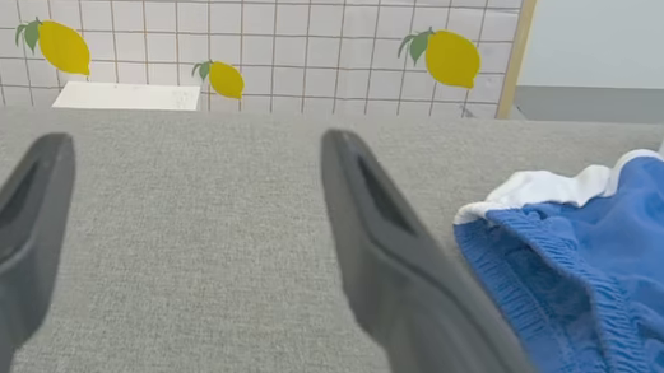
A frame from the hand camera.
- Which object, pixel <289, 365> or pixel <365, 279>, has more distance to the camera?
= pixel <289, 365>
- Find the depth of pixel <589, 88>. Measure in inches.
= 49.0
- How much depth separates pixel <613, 172> from pixel <447, 21> (inches)?
= 21.8
- How distant is pixel <74, 60> from pixel <182, 326> (inches)?
= 30.3
- Which of pixel <182, 326> or pixel <74, 60> is the shorter distance from the camera?
= pixel <182, 326>
- How far would I have to move to get from pixel <289, 365> to pixel <613, 172> in a straight line (inches)?
= 9.0
